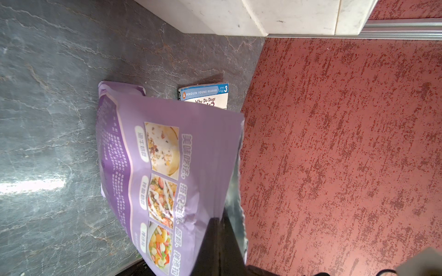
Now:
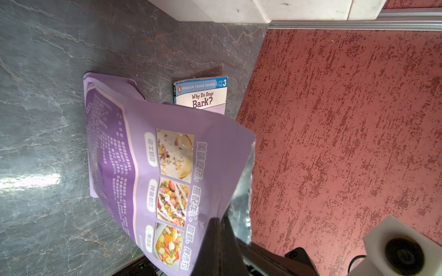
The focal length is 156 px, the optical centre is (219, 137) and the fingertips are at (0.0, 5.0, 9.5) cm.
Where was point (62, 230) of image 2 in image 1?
[74, 226]
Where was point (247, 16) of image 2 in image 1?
[246, 30]
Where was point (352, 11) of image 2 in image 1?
[338, 28]
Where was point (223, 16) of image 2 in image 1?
[225, 30]
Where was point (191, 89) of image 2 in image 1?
[194, 94]
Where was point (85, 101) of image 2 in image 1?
[98, 105]
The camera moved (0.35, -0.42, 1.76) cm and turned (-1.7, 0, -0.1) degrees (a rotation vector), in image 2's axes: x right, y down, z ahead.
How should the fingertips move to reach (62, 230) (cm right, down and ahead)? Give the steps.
In image 1: (74, 226)
Lens distortion: small
Without the rotation = (74, 226) rotated by (1.7, 0, 0.1) degrees = (76, 220)
Parallax in x = 76 - 62 = 14 px
Pixels from centre = 76 - 219 = -143 px
Depth = (focal length * move right - pixels from centre * move ahead) / parallax = (156 * 0.35 - (-143) * 1.76) / 14 = (54.6 - (-251.68)) / 14 = 306.28 / 14 = 21.9 cm
Right of the camera: about -22.2 cm
Down from the camera: about 12.3 cm
From the fingertips = (right, down, depth) - fingertips = (-22.2, 12.3, 21.9) - (0.0, 5.0, 9.5) = (-22.2, 7.3, 12.4) cm
Between the fingers? no
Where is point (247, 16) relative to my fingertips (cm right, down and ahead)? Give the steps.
In image 1: (246, 30)
Lens distortion: small
Without the rotation = (246, 30) rotated by (1.7, 0, 0.1) degrees = (247, 23)
Parallax in y = 23 - 16 = 7 px, too small to triangulate
Depth: about 17.8 cm
Right of the camera: about 3.2 cm
Down from the camera: about -13.0 cm
From the fingertips = (right, down, depth) - fingertips = (3.2, -13.0, 17.8) - (0.0, 5.0, 9.5) = (3.2, -18.0, 8.3) cm
Between the fingers? no
